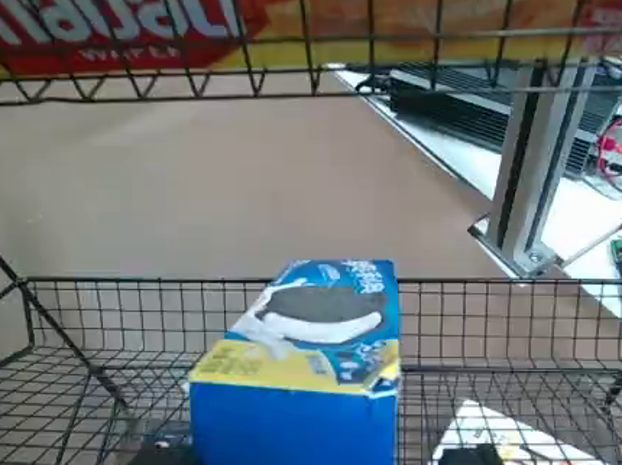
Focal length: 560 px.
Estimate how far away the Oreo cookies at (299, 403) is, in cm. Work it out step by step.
Actual span ≈ 5.6 cm
Edge pixels: (188, 398), (396, 408)
Span in the image = √((396 − 188)² + (408 − 398)²) = 208 px
Distance = focal length × actual span ÷ span in the image = 560 × 5.6 ÷ 208 = 15.1 cm
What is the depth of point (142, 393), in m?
0.467
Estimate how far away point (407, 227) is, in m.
0.569
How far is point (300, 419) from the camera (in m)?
0.150
